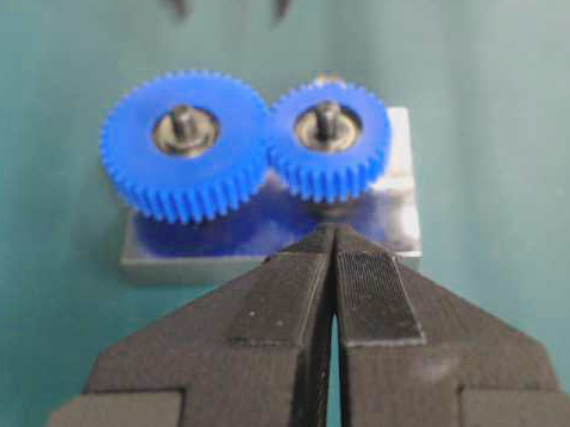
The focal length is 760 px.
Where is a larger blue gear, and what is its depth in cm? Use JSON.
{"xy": [173, 189], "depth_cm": 34.0}
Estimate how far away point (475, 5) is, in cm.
52.3
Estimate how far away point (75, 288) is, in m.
0.393
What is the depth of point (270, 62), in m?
0.491
